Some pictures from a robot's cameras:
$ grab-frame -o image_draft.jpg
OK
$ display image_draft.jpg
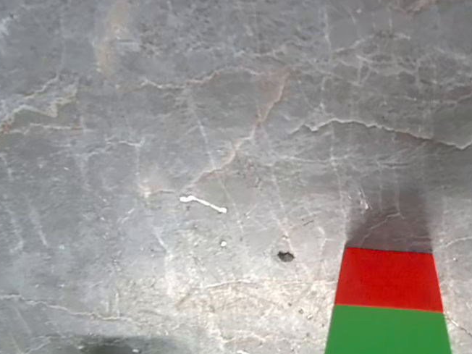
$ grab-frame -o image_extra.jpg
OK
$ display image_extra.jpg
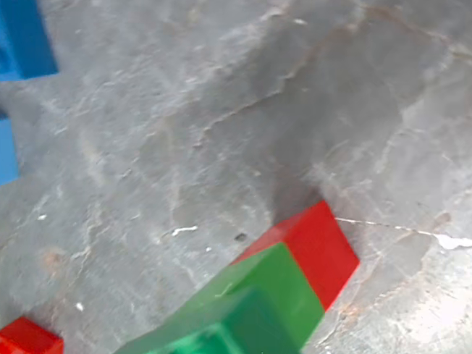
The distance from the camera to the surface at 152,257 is 28.0 centimeters.
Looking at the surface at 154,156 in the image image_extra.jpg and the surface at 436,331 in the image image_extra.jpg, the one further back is the surface at 154,156 in the image image_extra.jpg.
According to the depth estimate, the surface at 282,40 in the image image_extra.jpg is 20.0 centimeters from the camera.
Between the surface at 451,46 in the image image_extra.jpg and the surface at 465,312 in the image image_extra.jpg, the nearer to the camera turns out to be the surface at 451,46 in the image image_extra.jpg.
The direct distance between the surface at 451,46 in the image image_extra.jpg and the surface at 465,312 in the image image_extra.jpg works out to 10.5 centimeters.
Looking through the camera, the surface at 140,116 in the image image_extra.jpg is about 25.2 centimeters away.
